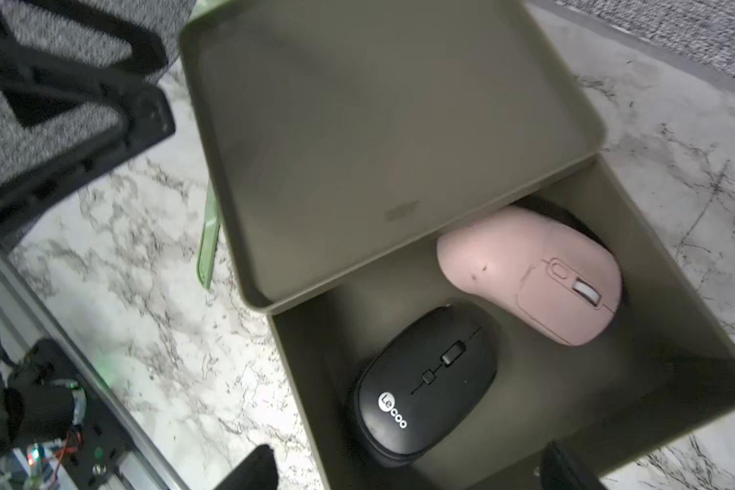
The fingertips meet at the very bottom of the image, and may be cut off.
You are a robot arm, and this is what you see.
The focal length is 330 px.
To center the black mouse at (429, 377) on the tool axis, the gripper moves 0.013 meters right and 0.036 meters down.
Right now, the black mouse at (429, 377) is 0.086 meters from the gripper tips.
